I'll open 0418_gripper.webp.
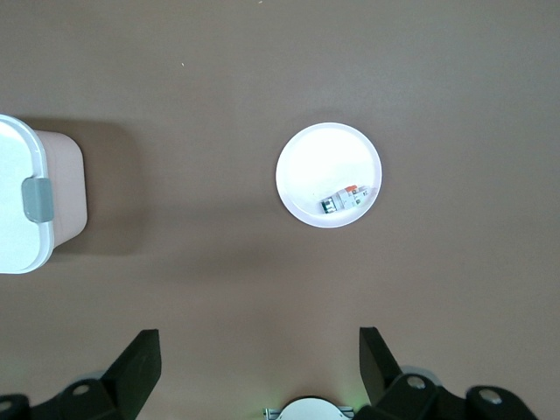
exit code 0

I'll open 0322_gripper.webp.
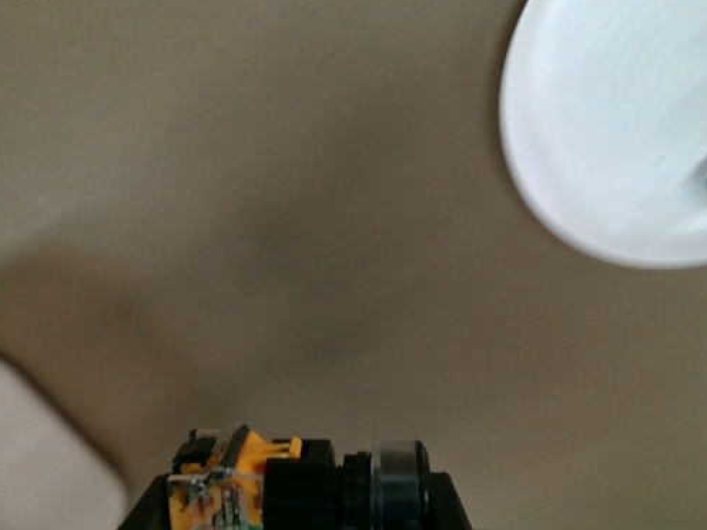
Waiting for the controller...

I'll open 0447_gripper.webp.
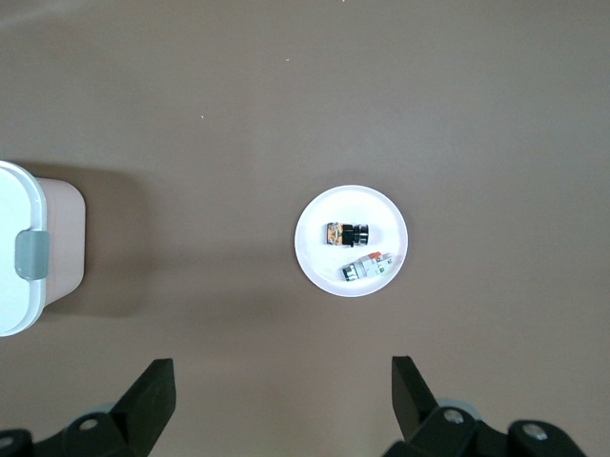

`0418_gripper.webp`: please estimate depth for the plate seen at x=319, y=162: 60.3 cm
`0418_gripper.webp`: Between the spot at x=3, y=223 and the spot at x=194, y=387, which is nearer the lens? the spot at x=3, y=223
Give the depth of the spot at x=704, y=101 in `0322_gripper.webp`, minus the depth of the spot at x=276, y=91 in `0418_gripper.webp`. -31.5 cm
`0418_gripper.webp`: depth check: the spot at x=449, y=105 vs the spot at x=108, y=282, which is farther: the spot at x=108, y=282
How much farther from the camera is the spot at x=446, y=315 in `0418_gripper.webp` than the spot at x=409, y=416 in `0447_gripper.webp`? 53.0 cm
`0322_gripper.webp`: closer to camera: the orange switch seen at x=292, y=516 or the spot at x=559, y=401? the orange switch seen at x=292, y=516
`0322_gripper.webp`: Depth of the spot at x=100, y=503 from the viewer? 39.2 cm
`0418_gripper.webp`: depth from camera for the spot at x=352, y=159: 60.0 cm
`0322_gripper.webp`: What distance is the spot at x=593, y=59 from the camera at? 26.8 cm
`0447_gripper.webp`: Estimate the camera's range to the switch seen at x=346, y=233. 59.9 cm
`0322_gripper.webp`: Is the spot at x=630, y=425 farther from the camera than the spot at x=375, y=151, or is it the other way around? the spot at x=630, y=425
